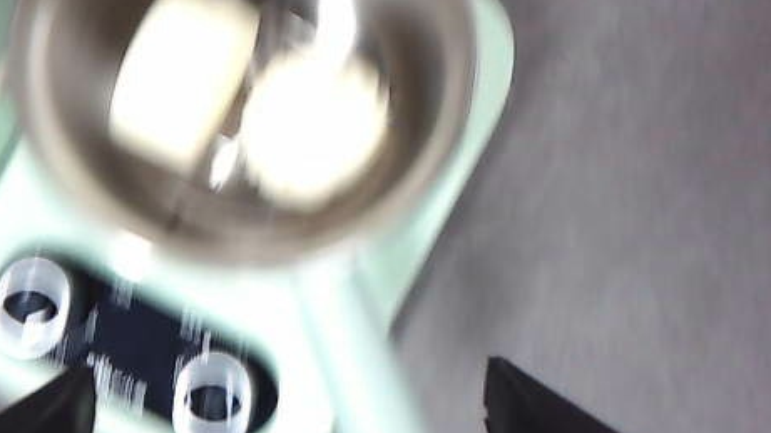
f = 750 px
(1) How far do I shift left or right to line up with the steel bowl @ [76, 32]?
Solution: Left 7.2 cm.
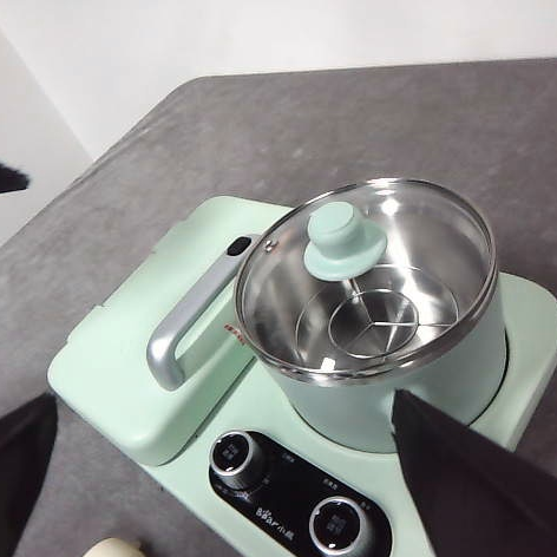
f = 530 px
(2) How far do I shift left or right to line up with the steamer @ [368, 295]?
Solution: Right 9.1 cm.
